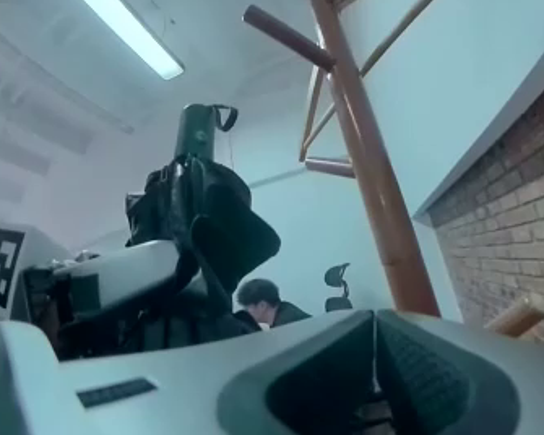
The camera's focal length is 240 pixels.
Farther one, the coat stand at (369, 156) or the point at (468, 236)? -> The point at (468, 236)
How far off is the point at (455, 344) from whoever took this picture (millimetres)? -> 59 millimetres
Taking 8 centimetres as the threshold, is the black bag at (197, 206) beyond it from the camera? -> Yes
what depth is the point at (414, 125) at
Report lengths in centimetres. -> 87.8 centimetres
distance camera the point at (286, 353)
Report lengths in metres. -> 0.073 metres
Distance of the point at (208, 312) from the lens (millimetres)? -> 131 millimetres
